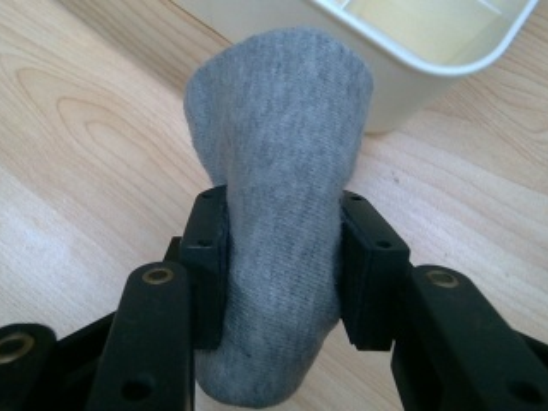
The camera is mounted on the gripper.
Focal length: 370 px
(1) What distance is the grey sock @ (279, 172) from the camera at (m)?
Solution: The depth is 0.081 m.
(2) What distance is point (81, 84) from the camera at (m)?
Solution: The depth is 0.198 m.
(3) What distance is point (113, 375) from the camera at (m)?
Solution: The depth is 0.048 m.
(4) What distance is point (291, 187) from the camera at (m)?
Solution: The depth is 0.081 m.
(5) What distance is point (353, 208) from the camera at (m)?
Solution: The depth is 0.094 m.
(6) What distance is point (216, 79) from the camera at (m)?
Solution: The depth is 0.090 m.
